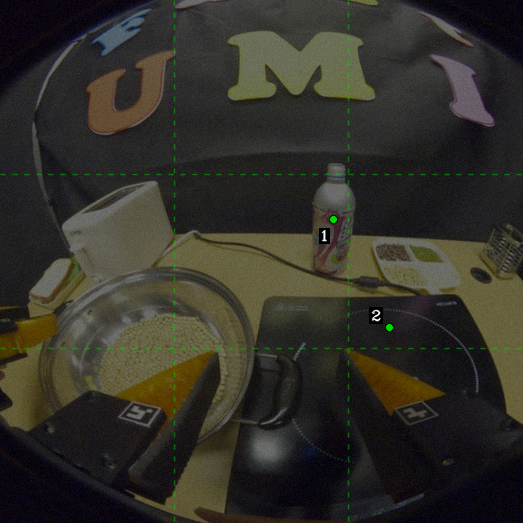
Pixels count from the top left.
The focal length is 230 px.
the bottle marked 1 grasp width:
6.4 centimeters.
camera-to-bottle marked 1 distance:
34.0 centimeters.
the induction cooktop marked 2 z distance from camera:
23.9 centimeters.
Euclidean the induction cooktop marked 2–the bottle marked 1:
19.4 centimeters.
